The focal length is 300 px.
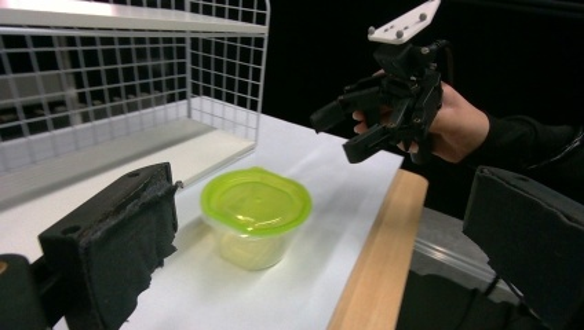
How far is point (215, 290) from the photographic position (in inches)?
10.22

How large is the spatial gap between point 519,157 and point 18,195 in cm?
52.3

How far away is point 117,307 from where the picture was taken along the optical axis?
0.064 metres

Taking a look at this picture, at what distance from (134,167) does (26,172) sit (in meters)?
0.111

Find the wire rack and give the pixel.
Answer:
(130,83)

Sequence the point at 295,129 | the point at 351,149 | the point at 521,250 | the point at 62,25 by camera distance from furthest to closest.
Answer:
the point at 295,129, the point at 351,149, the point at 62,25, the point at 521,250

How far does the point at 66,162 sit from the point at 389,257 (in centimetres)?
41.7

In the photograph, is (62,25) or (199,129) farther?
(199,129)

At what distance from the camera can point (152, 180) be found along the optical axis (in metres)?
0.079

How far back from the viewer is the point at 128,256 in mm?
68

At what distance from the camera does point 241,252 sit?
0.887 ft

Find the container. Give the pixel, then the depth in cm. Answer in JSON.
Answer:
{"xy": [255, 215], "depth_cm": 27.2}

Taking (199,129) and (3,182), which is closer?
(3,182)

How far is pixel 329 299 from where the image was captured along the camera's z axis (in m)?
0.270

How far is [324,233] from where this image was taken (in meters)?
0.352

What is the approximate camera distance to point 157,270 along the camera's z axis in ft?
0.883

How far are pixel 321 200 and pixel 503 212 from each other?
1.113 ft

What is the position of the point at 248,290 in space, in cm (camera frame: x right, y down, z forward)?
(-3.9, 11.2, 26.5)

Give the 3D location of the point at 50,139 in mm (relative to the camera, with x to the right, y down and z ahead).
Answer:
(-341, -36, 417)
